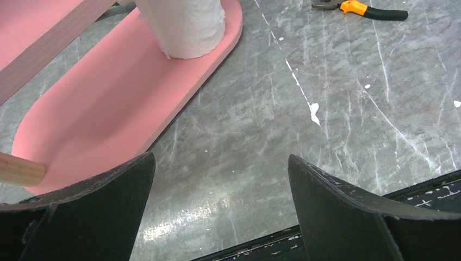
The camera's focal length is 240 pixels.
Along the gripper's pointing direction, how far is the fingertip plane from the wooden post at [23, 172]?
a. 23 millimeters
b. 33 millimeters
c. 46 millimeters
c.
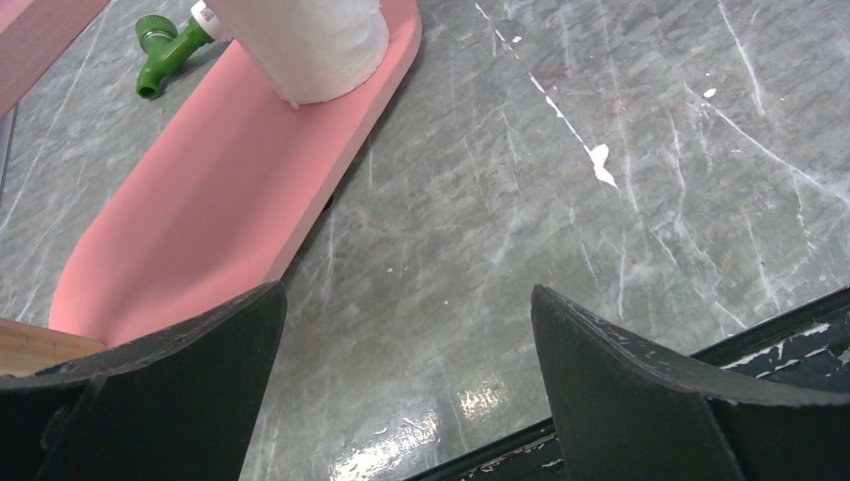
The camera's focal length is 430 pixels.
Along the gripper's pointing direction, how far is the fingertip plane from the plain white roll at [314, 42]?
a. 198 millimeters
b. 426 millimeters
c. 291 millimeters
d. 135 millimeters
a.
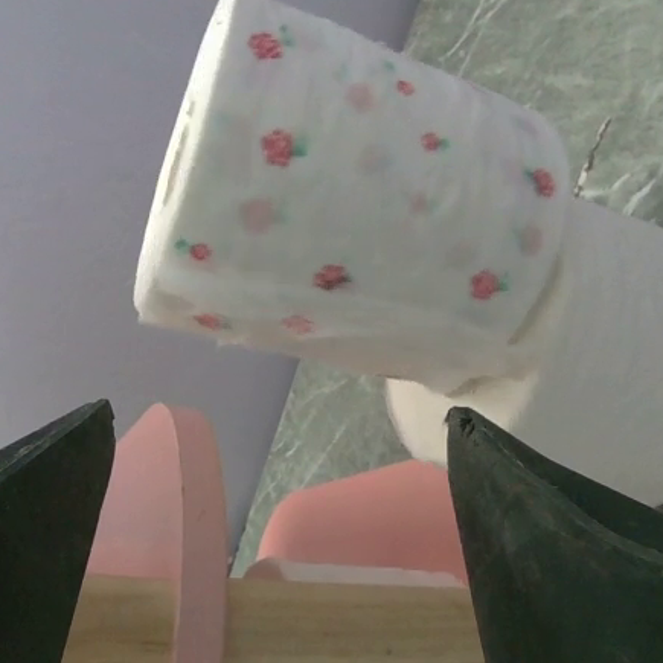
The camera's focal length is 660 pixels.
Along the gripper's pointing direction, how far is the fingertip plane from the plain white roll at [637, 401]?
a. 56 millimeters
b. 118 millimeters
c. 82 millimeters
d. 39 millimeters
d.
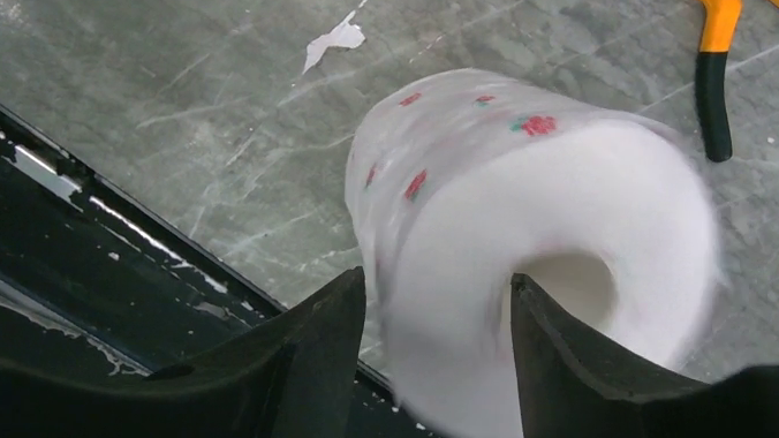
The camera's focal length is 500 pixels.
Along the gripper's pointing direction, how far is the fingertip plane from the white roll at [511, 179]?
10 millimeters
